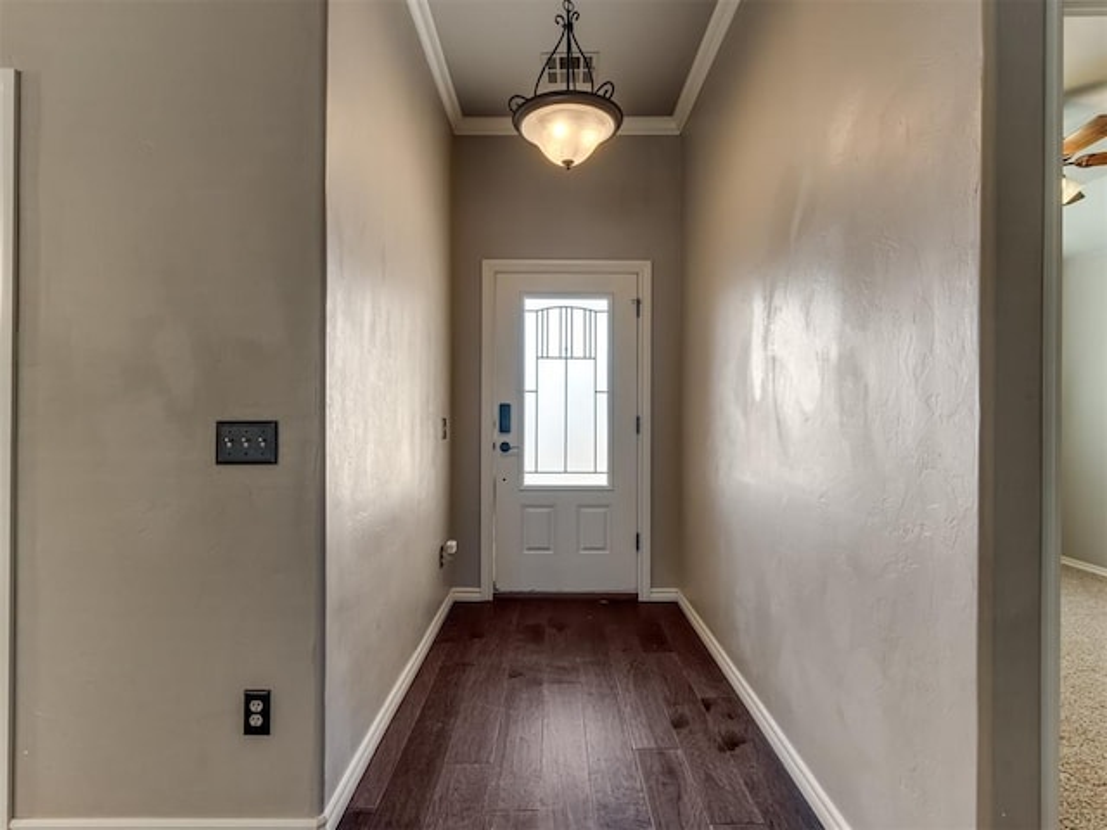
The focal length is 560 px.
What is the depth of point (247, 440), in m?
1.529
